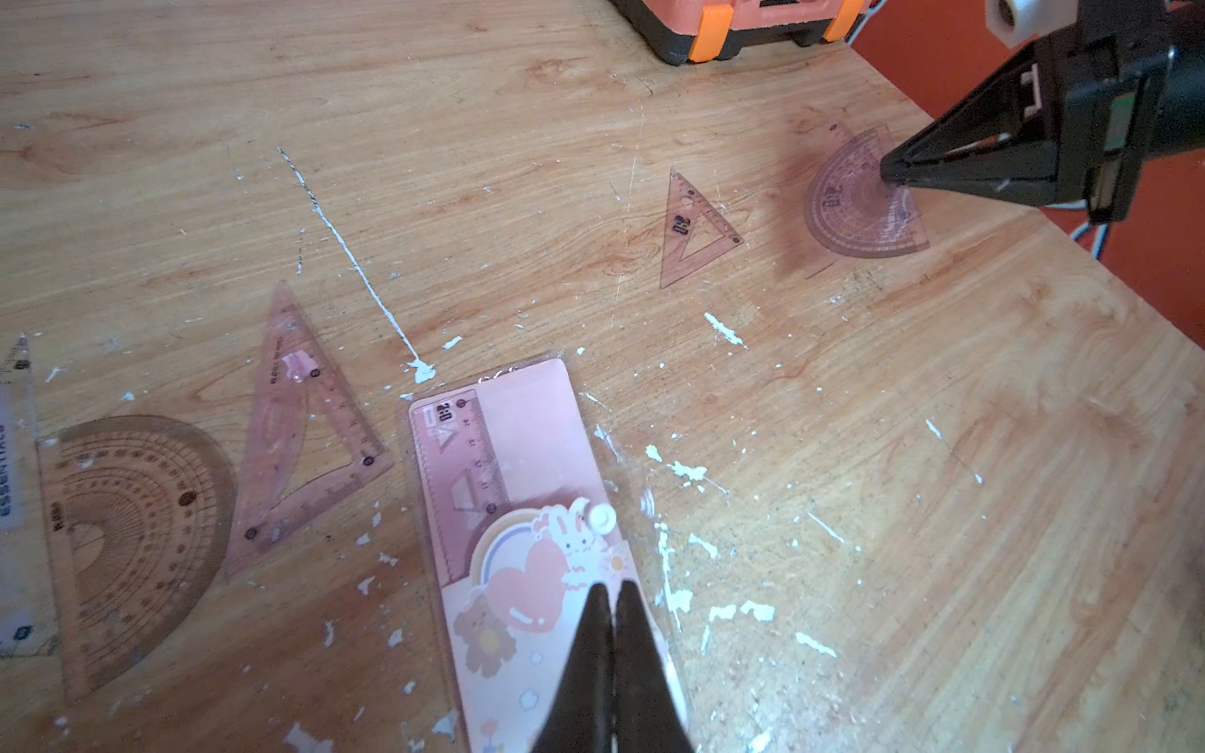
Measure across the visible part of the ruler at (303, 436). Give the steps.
Actual size ≈ 6.1 cm
Edges: (249, 427), (388, 452)
Size in the image = √((388 - 249)² + (452 - 427)²) = 141 px
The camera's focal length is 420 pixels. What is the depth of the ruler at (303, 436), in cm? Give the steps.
Distance = focal length × actual size / size in the image = 420 × 6.1 / 141 = 18.2 cm
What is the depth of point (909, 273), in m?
0.32
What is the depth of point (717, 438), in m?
0.23
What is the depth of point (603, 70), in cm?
36.9
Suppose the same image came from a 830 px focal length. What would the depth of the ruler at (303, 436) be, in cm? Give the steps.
Distance = focal length × actual size / size in the image = 830 × 6.1 / 141 = 35.9 cm
